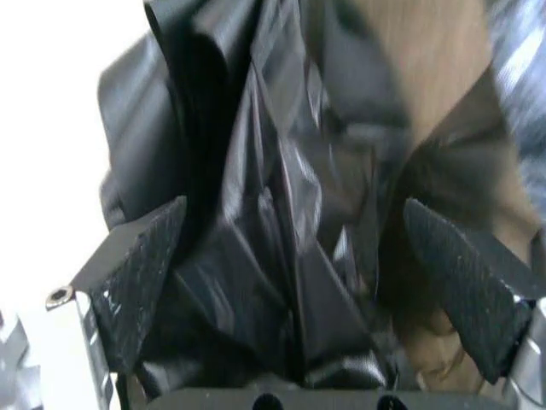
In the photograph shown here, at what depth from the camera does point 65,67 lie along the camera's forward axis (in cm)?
16.2

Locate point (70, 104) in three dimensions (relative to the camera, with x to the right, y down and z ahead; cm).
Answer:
(-12.5, -4.7, 16.9)

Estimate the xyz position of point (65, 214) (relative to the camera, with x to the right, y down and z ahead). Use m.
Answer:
(-0.143, 0.004, 0.188)

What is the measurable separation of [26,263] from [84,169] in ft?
0.208

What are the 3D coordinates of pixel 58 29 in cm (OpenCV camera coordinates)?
(-12.1, -7.5, 15.4)

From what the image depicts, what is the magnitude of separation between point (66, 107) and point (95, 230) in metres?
0.068

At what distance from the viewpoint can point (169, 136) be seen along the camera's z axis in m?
0.143

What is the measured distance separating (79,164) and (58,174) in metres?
0.013

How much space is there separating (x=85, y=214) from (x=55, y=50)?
0.265ft

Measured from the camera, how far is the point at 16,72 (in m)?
0.152

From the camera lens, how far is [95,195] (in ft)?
0.636

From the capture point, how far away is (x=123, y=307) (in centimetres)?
8.1

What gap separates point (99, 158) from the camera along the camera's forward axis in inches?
7.34

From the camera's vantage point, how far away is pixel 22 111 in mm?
159

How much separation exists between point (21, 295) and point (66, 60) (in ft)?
0.420

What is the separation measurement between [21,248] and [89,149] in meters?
0.067

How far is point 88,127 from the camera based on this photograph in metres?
0.178

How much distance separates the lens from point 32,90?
0.158 m
